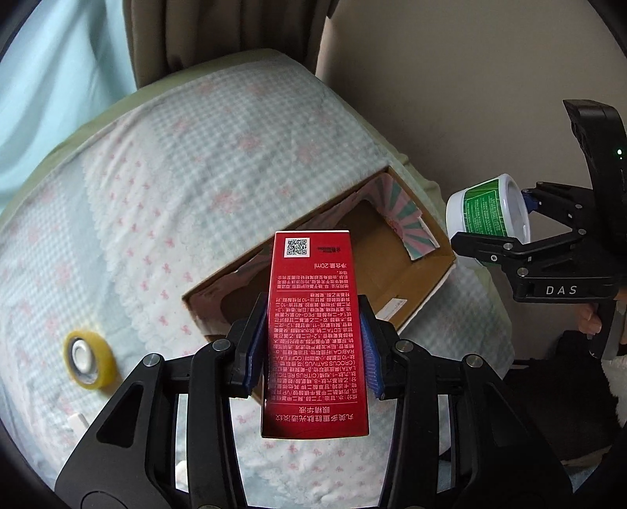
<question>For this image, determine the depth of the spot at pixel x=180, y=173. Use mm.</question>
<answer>357 mm</answer>
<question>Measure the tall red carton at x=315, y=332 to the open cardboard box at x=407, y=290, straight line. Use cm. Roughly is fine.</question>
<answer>26 cm</answer>
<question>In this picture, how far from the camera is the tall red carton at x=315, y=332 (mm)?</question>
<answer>94 mm</answer>
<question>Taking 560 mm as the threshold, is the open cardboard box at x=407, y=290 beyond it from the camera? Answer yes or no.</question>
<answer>No</answer>
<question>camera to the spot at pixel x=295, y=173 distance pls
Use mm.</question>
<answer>399 mm</answer>
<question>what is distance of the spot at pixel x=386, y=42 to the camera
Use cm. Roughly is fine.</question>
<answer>45 cm</answer>
